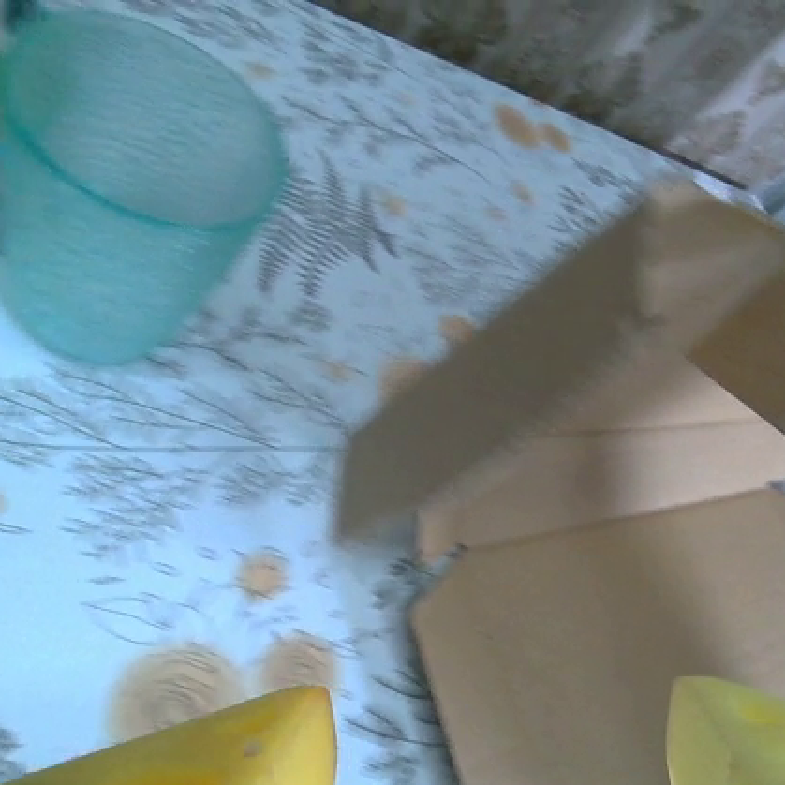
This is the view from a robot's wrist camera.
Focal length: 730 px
<question>What distance is the teal cup at (128, 177) from the robot's fingertips?</question>
<answer>The gap is 9.9 in.</answer>
